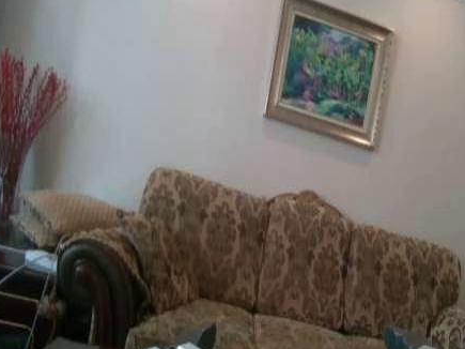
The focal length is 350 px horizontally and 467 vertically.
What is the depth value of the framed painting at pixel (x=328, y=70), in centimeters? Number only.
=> 238.7
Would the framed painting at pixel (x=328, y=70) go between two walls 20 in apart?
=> no
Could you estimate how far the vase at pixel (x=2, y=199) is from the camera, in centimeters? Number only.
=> 197.0
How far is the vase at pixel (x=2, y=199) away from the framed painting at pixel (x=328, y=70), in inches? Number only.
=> 81.8
